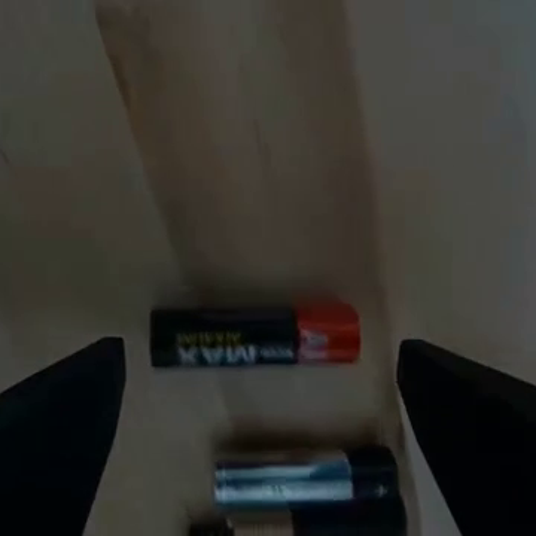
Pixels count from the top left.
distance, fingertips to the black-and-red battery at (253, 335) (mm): 5
